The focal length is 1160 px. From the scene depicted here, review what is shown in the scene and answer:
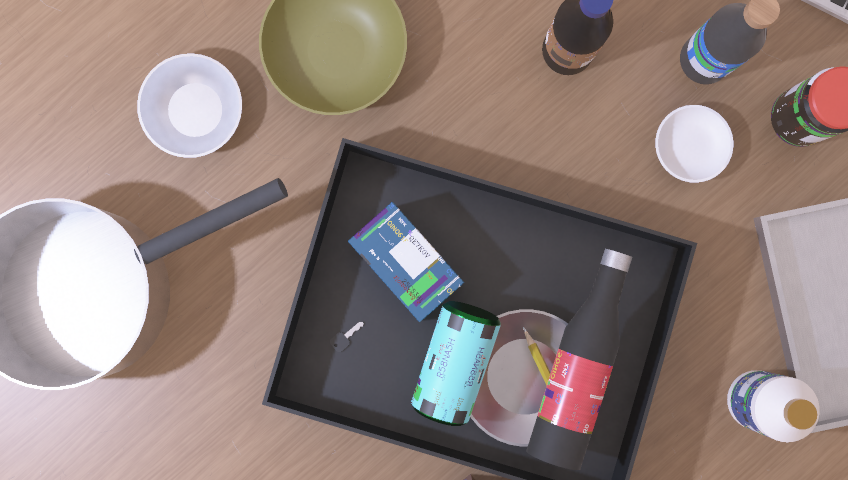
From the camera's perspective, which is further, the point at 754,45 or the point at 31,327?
the point at 31,327

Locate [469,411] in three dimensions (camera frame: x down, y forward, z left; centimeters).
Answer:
(18.5, 125.2, -4.9)

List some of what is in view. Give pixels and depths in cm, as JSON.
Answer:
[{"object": "bottle", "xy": [727, 40], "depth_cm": 117.9}, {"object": "bowl", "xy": [189, 105], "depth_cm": 133.4}]

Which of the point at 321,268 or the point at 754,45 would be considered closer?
the point at 754,45

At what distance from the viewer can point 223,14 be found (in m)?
1.34

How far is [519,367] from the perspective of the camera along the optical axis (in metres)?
1.32

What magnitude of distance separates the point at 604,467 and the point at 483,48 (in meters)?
0.50

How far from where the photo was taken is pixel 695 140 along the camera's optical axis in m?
1.33

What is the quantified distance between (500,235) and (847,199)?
0.39 m

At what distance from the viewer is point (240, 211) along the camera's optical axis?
1.20m

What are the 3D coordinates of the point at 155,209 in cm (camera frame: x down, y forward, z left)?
(-3.5, 133.3, 30.8)

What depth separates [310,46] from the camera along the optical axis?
1.34 metres

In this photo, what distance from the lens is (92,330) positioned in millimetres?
1322

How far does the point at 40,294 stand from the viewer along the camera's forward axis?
1.32 meters

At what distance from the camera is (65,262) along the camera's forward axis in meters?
1.33

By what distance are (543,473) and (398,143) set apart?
410 millimetres

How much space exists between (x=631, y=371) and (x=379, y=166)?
1.213ft
